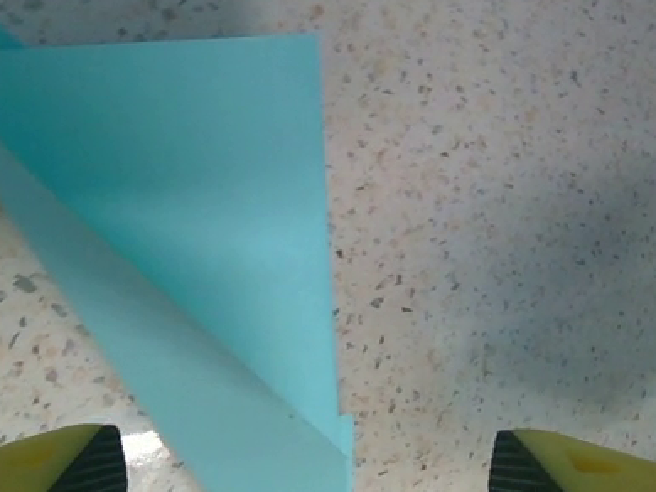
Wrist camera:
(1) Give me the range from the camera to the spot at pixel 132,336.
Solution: 15.2 centimeters
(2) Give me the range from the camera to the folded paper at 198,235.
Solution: 15.8 centimeters
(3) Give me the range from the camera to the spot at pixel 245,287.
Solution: 16.7 centimeters
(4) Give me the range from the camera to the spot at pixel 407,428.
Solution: 21.0 centimeters
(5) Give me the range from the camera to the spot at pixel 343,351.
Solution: 18.9 centimeters
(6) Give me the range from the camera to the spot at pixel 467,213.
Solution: 21.1 centimeters
